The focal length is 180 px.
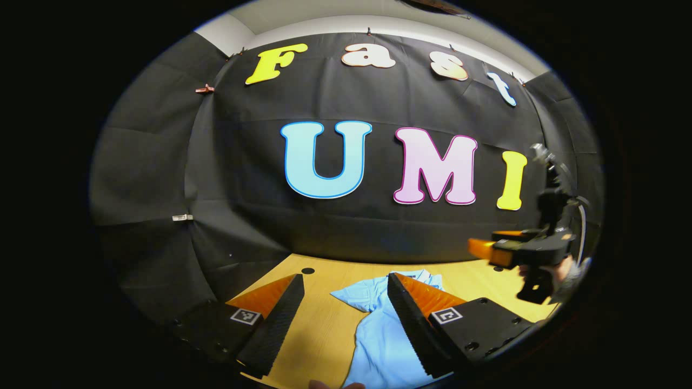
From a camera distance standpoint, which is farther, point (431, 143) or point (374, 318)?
point (431, 143)

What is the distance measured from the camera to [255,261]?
693 mm

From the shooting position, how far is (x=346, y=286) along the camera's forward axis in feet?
1.76

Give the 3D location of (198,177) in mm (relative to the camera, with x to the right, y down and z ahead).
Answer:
(-596, -87, 511)

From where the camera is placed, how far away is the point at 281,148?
1.829 feet

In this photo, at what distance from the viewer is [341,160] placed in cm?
55.4

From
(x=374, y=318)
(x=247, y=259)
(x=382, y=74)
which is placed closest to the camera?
(x=374, y=318)

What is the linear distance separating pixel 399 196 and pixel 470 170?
0.30m

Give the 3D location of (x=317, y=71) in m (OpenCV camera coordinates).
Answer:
(-0.107, -0.555, 0.503)

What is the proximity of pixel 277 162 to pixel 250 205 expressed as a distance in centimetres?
22.9

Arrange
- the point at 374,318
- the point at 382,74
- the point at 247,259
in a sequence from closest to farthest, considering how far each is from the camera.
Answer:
the point at 374,318 < the point at 382,74 < the point at 247,259

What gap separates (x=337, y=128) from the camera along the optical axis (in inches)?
20.95

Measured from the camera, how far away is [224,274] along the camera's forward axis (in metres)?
0.58

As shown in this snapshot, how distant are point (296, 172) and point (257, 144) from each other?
0.20 m

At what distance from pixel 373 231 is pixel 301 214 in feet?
0.90

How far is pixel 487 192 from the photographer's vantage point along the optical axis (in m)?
0.51

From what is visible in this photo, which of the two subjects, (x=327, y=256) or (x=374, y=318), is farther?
(x=327, y=256)

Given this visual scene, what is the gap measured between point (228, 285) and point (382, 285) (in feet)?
2.32

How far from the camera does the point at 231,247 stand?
2.036ft

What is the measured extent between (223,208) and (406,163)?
738 millimetres

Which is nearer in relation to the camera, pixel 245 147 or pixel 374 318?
pixel 374 318

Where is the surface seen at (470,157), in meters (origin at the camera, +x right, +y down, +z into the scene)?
(0.460, -0.163, 0.500)

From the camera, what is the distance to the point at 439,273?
566 millimetres
